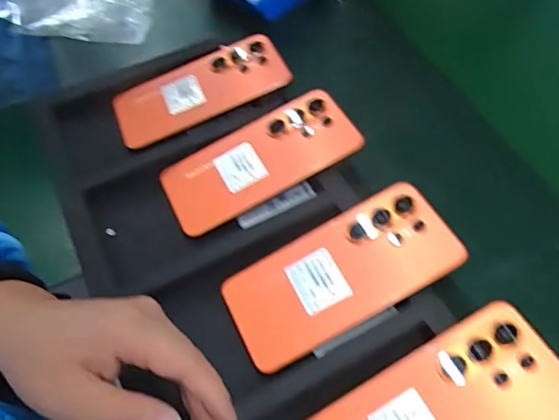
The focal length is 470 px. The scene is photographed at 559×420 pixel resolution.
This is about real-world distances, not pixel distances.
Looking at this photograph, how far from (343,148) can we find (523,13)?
93.1 cm

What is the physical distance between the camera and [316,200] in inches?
15.39

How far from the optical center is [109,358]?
0.777 ft

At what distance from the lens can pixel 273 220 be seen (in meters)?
0.379

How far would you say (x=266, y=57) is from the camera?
470mm

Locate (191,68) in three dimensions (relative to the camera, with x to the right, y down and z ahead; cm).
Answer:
(-9.0, -14.6, 48.4)

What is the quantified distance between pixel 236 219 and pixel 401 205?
0.134 meters

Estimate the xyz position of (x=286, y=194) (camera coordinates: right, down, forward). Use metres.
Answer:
(0.006, -0.013, 0.410)

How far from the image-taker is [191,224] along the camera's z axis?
1.291 ft

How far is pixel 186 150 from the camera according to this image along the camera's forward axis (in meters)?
0.434

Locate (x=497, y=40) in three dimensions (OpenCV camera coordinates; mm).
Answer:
(531, -415, 1150)

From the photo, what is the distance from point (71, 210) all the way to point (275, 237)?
180mm

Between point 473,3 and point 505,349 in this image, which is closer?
point 505,349

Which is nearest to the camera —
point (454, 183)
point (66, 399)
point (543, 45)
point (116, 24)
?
point (66, 399)

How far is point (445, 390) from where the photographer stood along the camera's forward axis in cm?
29.6

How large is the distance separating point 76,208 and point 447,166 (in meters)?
0.358

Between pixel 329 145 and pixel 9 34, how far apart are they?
0.790m

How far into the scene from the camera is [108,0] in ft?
2.036

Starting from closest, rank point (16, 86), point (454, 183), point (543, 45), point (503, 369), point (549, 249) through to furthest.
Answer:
point (503, 369)
point (549, 249)
point (454, 183)
point (16, 86)
point (543, 45)

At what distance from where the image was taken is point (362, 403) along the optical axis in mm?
299

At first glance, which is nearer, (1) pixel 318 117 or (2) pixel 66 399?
(2) pixel 66 399

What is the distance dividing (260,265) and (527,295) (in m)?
0.214

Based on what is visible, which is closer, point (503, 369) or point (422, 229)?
point (503, 369)
